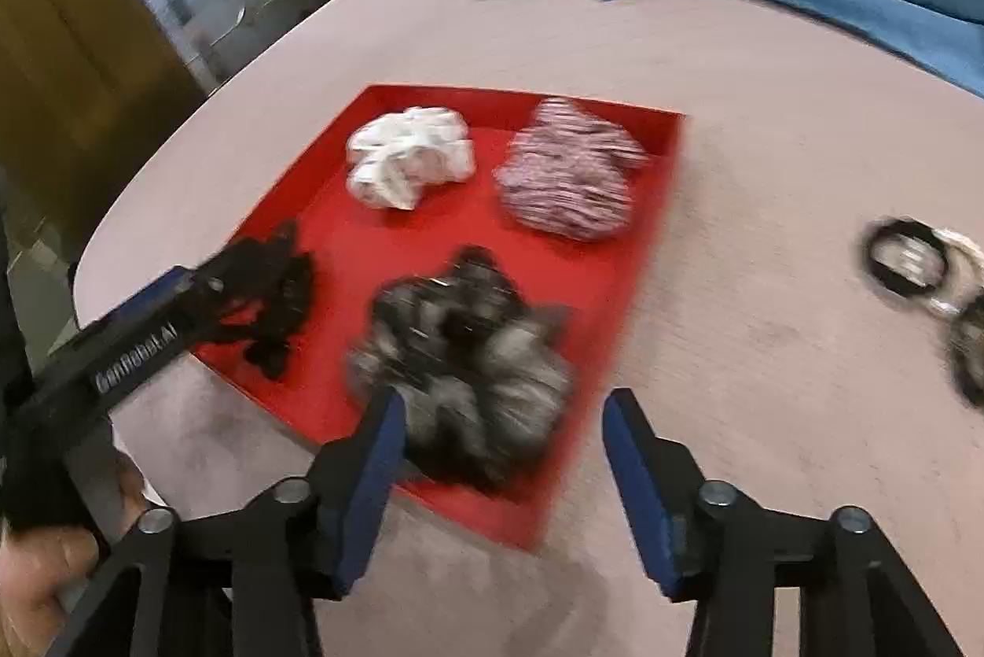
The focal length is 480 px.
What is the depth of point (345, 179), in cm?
32.6
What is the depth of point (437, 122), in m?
0.30
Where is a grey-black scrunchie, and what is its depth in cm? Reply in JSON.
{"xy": [464, 359], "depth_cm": 18.0}
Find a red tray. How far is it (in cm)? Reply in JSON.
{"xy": [600, 295], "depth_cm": 23.0}
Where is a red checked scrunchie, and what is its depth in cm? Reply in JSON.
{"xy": [570, 186], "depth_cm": 23.2}
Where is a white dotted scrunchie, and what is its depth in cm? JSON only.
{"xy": [405, 158], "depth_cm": 25.7}
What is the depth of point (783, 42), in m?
0.33
